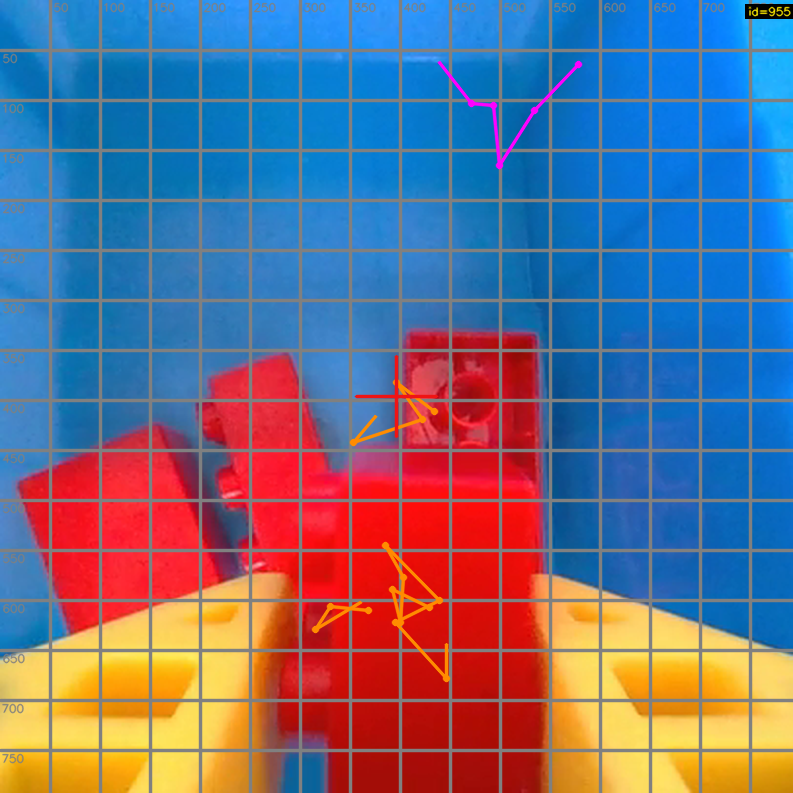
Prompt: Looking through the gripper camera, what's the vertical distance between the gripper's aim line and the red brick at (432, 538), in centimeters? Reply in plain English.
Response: A correction of 2.2 cm up.

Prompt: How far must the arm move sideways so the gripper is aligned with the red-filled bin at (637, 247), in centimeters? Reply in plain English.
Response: Around 4.5 cm to the right.

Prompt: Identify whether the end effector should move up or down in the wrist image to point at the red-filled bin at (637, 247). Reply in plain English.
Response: Up, in its own frame.

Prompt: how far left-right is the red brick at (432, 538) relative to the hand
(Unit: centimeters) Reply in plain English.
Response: Just about 0.3 cm to the right.

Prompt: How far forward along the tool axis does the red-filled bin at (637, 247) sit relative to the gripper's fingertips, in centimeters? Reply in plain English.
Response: Roughly 7.1 cm ahead of the tips.

